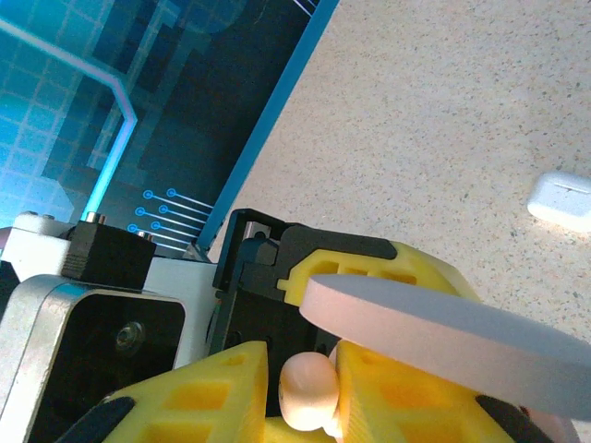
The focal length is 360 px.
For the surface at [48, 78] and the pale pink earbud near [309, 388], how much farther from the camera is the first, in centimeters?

about 44.5 cm

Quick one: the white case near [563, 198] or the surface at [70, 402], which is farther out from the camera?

the white case near [563, 198]

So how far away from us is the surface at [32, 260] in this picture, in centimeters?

about 10.6 cm

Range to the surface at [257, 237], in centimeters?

about 14.5 cm

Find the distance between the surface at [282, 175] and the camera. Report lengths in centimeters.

about 62.0 cm

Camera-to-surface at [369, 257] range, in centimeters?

about 10.7 cm

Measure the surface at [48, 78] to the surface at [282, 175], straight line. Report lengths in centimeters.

about 37.7 cm

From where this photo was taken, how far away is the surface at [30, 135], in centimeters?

about 54.3 cm

